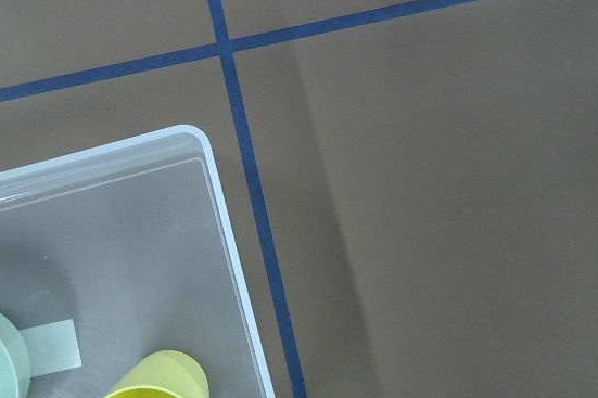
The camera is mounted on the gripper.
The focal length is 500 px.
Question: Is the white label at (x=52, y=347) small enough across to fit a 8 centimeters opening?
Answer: yes

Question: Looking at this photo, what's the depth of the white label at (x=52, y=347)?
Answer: 36.5 centimeters

